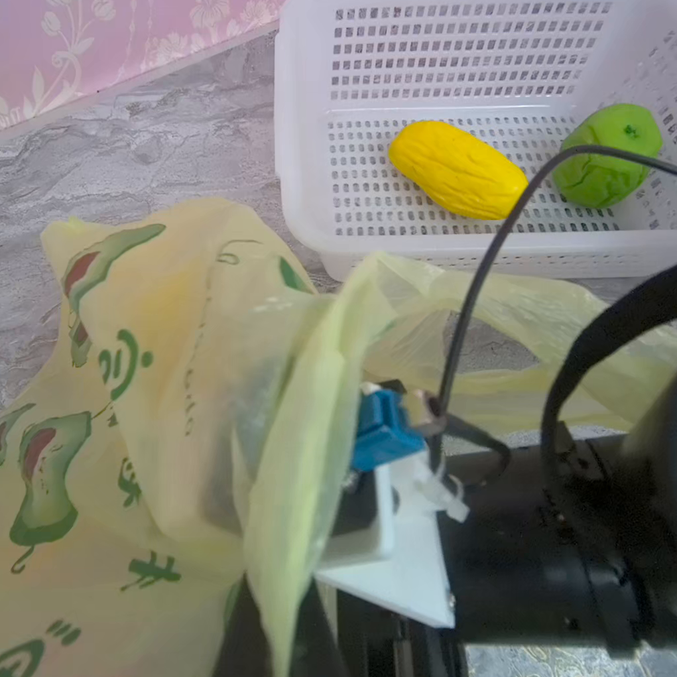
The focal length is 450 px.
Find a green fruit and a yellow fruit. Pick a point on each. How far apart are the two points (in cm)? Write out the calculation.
Green fruit: pixel (597, 180), depth ≈ 37.4 cm
Yellow fruit: pixel (455, 166), depth ≈ 37.6 cm
Difference across the image ≈ 11.9 cm
Depth difference = 37.6 − 37.4 = 0.2 cm
Total distance = √(difference across the image² + depth difference²) = √(11.9² + 0.2²) = 11.9 cm
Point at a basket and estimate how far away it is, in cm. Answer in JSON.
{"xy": [504, 58], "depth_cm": 43.7}
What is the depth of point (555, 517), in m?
0.137
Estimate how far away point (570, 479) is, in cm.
13.7
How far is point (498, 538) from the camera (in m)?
0.140
